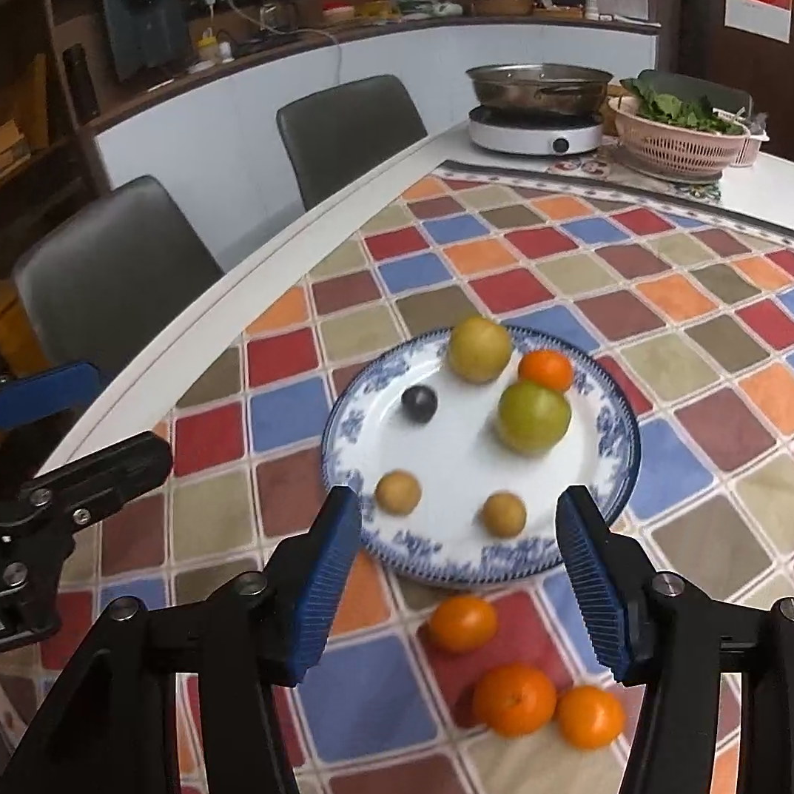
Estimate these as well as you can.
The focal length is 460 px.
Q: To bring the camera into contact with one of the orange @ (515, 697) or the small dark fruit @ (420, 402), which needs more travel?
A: The small dark fruit
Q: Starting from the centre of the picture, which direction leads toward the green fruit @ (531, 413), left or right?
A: Right
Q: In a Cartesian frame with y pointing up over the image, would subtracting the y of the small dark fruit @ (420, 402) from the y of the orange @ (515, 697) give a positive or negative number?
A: Negative
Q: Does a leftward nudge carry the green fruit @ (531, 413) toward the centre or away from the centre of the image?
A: Toward the centre
